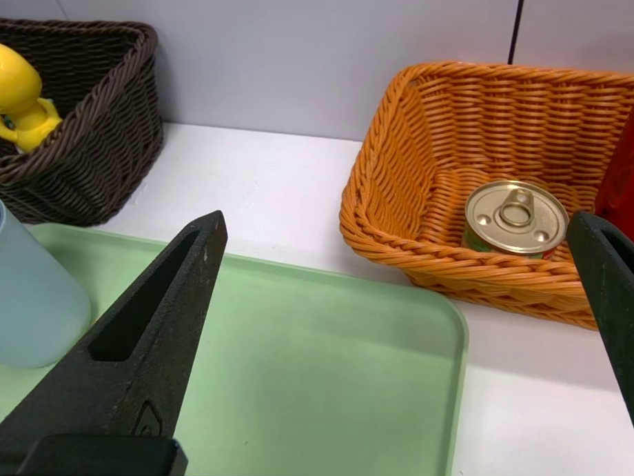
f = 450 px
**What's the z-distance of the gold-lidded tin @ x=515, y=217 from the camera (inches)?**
11.1 in

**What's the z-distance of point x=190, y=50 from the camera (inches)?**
16.7 in

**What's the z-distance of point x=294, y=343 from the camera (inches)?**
11.7 in

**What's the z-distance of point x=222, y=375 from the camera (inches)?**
11.4 in

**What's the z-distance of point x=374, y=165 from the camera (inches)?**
10.9 in

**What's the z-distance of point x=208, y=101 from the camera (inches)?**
18.2 in

